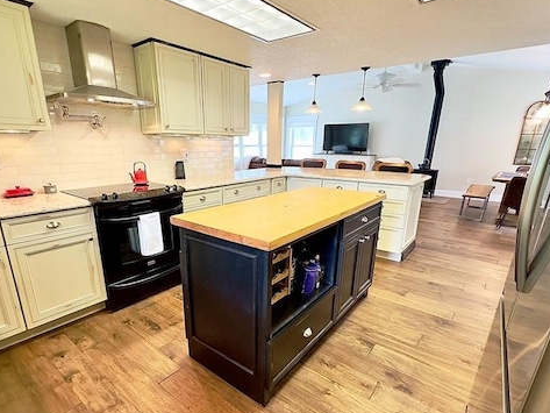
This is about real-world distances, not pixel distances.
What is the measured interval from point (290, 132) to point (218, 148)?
24.7 feet

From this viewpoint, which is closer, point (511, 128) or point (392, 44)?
point (392, 44)

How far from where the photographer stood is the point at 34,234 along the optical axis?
1.81 metres

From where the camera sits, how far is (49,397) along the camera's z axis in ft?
4.71

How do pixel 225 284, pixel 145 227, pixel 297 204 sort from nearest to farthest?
pixel 225 284 < pixel 297 204 < pixel 145 227

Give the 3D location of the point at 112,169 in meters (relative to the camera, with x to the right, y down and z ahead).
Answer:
(-1.61, -0.35, 2.86)

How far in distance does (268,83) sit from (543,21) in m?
3.51

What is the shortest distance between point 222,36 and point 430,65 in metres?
6.01

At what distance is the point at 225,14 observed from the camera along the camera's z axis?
8.23ft

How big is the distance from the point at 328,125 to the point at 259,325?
355 inches

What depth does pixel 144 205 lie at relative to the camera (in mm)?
2317

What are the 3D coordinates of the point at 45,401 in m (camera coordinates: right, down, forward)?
(-1.22, 1.04, 1.41)

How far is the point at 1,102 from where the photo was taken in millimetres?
1946

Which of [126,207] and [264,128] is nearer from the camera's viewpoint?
[126,207]

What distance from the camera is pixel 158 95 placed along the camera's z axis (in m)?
2.94

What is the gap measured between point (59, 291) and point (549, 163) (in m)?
2.62

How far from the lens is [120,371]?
5.41 ft

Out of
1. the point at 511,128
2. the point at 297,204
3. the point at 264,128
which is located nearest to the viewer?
the point at 297,204

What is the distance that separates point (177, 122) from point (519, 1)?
9.50ft

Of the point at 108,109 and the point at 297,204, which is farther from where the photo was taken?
the point at 108,109

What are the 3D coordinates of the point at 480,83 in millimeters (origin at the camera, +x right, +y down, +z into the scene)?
(4550, -2688, 7328)

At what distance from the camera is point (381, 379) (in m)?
1.70

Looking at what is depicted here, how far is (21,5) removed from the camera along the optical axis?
203cm
